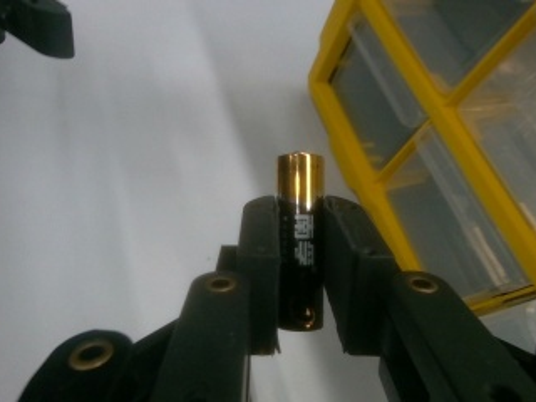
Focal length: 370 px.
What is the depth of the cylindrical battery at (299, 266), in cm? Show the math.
Real size ≈ 4.8 cm
Edges: (299, 153), (299, 330)
Size in pixels = 330 - 153 = 177 px
Depth = focal length * real size / size in pixels = 370 * 4.8 / 177 = 10.0 cm
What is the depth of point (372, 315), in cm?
7.5
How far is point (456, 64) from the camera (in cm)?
22.7
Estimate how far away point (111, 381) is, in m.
0.051
